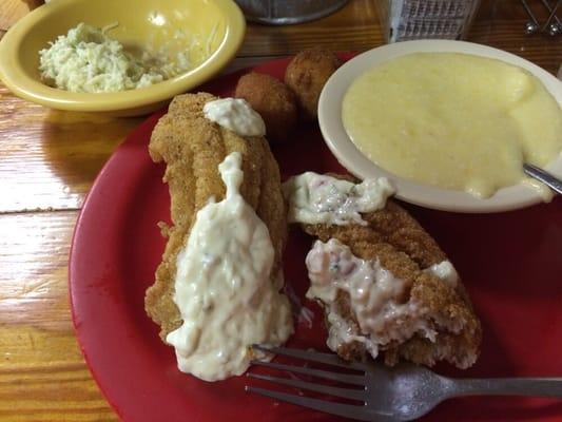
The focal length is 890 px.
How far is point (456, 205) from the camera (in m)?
0.450
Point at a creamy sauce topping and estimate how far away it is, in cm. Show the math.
Position in the image: (226, 287)
Endpoints: (221, 378), (236, 152)
Size in the image = √((236 - 221)² + (378 - 152)²) = 226 px
Physical size ≈ 10.8 cm
Distance from the camera = focal length × physical size / size in the image = 890 × 10.8 / 226 = 42.5 cm
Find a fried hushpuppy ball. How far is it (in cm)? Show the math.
Position in the image: (310, 77)
Endpoints: (303, 117), (317, 49)
Size in the image = √((317 - 303)² + (117 - 49)²) = 69 px
Physical size ≈ 4.2 cm
Distance from the camera = focal length × physical size / size in the image = 890 × 4.2 / 69 = 54.2 cm
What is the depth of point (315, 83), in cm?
53.2
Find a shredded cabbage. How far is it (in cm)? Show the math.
Position in the image: (101, 63)
Endpoints: (40, 58), (190, 68)
Size in the image = √((190 - 40)² + (68 - 58)²) = 150 px
Physical size ≈ 9.6 cm
Distance from the camera = focal length × physical size / size in the image = 890 × 9.6 / 150 = 57.0 cm
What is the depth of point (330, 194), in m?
0.462
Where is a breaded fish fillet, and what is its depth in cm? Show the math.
Position in the image: (206, 184)
Endpoints: (163, 338), (214, 97)
Size in the image = √((214 - 163)² + (338 - 97)²) = 246 px
Physical size ≈ 12.9 cm
Distance from the camera = focal length × physical size / size in the image = 890 × 12.9 / 246 = 46.7 cm
